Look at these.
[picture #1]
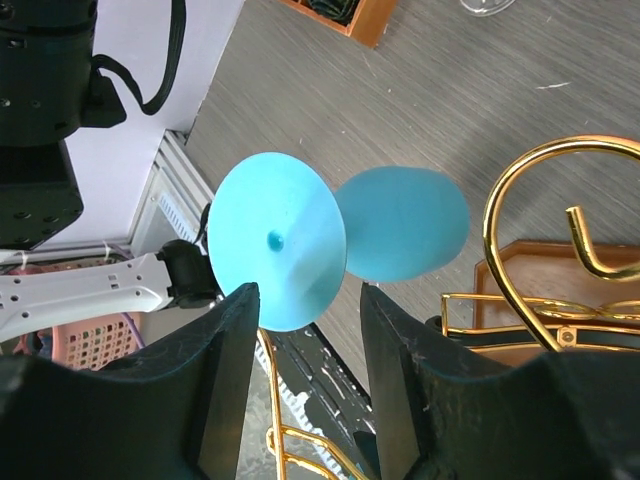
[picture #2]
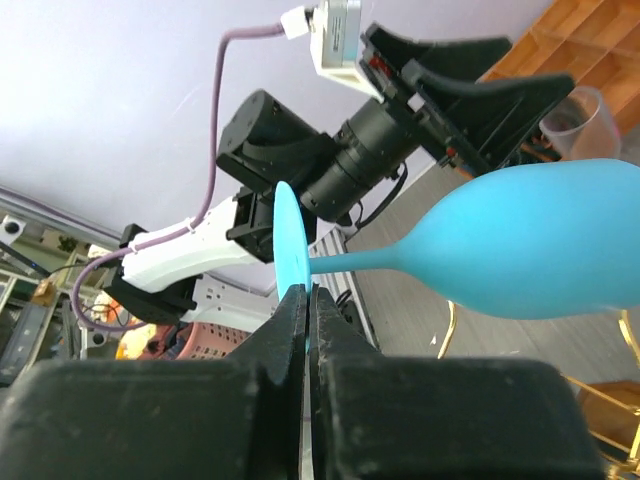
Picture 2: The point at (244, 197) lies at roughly 393 millimeters from the camera.
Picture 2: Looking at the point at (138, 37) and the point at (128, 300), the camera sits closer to the point at (128, 300).
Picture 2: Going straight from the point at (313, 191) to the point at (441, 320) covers 401 millimeters.
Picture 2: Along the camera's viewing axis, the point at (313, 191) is 335 millimeters out.
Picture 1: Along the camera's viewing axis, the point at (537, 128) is 343 millimeters out.
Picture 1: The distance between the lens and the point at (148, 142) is 727 millimeters.
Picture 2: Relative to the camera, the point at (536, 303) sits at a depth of 170 millimeters.
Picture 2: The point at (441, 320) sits 635 millimeters from the camera.
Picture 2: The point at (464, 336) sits 594 millimeters from the camera.
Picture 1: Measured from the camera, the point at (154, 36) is 590 millimeters away.
